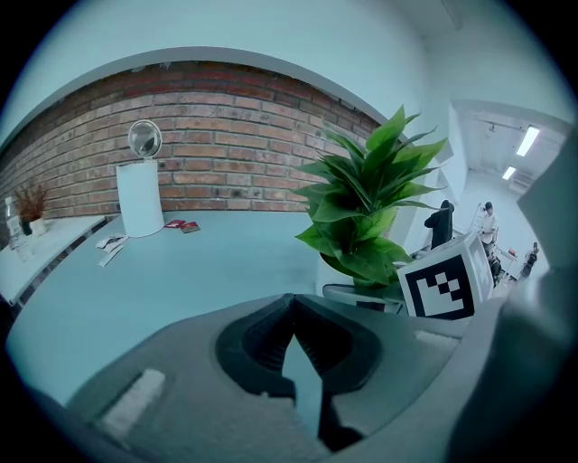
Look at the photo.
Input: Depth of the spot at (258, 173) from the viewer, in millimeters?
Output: 593 mm.
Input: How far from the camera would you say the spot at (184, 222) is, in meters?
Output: 0.418 m.
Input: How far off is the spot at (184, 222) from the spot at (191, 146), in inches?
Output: 12.5 in.
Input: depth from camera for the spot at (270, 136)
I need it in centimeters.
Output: 54.1 cm.
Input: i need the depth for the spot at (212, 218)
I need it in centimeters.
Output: 49.6 cm.
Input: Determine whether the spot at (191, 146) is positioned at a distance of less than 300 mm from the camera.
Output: Nope.
